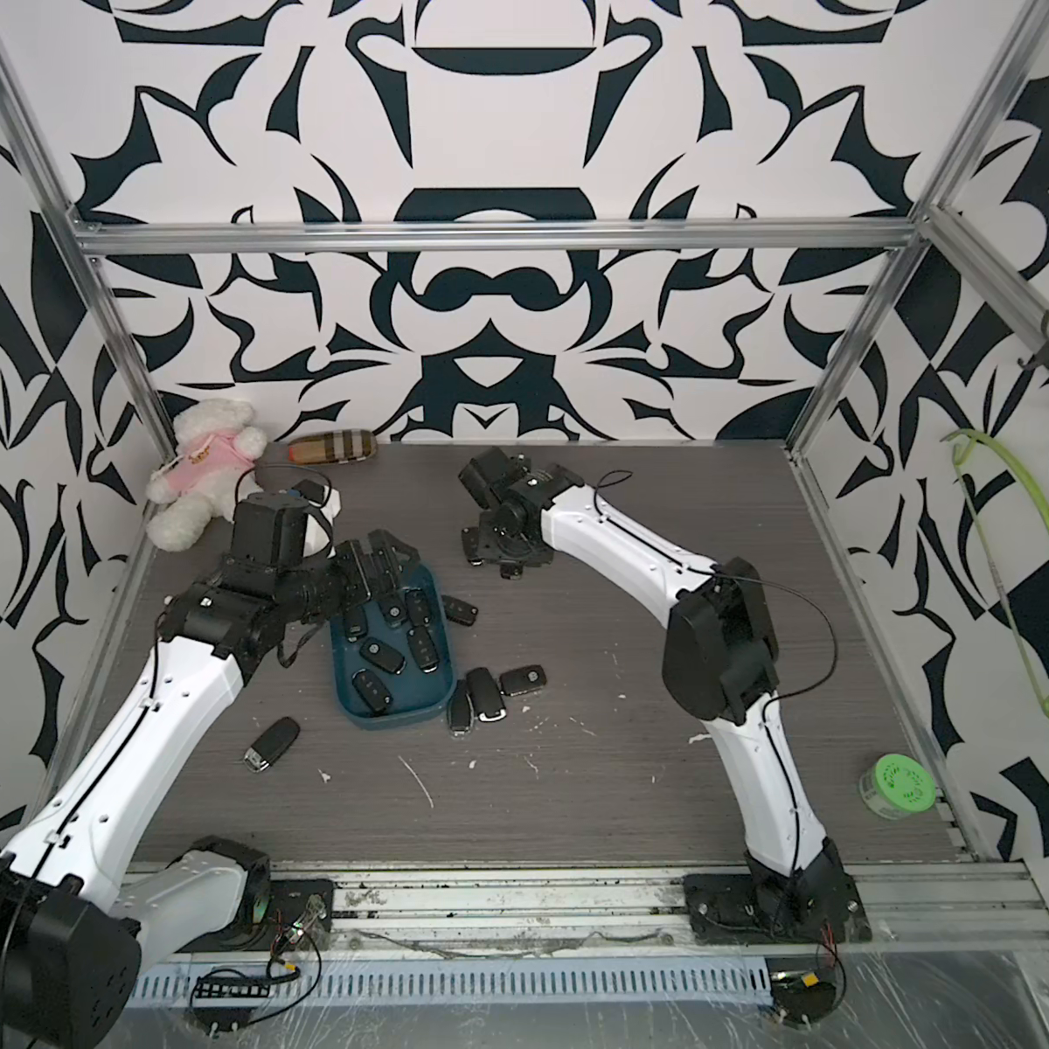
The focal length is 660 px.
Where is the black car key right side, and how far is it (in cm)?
(422, 638), 96.0 cm
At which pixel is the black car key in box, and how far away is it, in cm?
(420, 617), 98.0 cm
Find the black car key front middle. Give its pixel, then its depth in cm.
(489, 705), 90.2 cm
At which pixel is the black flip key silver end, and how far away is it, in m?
(460, 717), 0.895 m
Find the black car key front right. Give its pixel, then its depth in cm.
(530, 679), 92.4 cm
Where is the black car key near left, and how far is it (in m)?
(278, 741), 0.870 m
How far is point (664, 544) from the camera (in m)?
0.627
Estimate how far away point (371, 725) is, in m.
0.894
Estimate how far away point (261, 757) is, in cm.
86.1
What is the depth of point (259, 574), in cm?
58.0
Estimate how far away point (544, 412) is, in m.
1.210
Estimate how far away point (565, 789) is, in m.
0.858
